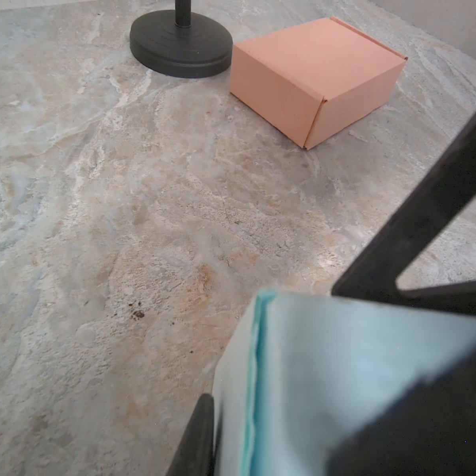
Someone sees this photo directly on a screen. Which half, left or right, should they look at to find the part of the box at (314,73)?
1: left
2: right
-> 2
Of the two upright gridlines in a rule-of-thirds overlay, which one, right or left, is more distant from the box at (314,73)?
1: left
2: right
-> 1
